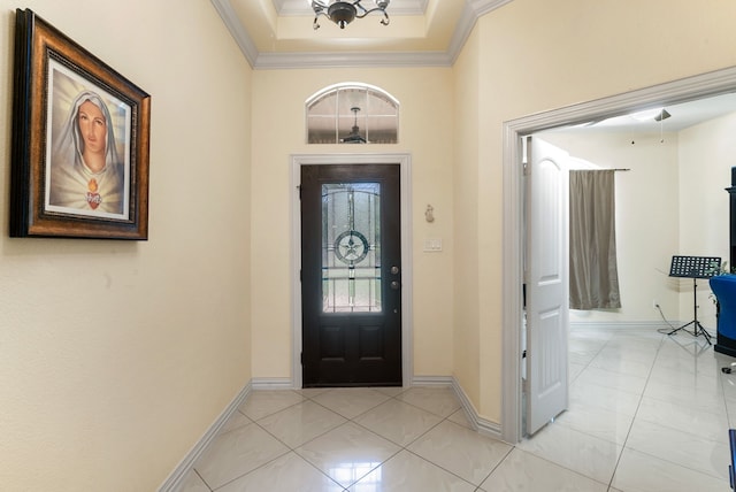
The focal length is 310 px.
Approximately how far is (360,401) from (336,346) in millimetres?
528

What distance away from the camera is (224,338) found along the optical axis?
7.53ft

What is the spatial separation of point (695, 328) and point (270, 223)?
5.75m

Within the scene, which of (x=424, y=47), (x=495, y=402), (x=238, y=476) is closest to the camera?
(x=238, y=476)

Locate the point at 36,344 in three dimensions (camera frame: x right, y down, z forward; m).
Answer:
(-1.06, 0.31, 0.97)

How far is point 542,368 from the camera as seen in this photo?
2195mm

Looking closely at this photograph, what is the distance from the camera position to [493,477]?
177 centimetres

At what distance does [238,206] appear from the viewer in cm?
255

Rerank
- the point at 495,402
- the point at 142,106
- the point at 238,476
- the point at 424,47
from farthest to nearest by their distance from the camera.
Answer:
the point at 424,47
the point at 495,402
the point at 238,476
the point at 142,106

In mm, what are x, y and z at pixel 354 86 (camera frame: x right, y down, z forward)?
(-126, -1516, 2902)

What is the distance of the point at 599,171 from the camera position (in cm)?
467

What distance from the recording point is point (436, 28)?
8.13ft

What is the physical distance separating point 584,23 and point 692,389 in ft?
10.7

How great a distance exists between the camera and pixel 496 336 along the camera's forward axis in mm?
2129

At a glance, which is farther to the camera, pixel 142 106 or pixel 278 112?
pixel 278 112

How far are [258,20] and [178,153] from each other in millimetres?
1417

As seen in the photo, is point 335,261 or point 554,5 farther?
point 335,261

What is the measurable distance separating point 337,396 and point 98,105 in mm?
2549

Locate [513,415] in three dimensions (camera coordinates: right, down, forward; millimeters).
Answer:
(980, 1143, 2055)

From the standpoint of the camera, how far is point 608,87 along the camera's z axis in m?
1.65

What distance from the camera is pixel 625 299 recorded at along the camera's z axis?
15.5ft

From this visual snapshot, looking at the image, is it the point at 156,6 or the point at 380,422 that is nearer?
the point at 156,6

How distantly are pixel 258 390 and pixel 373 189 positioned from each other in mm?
2160
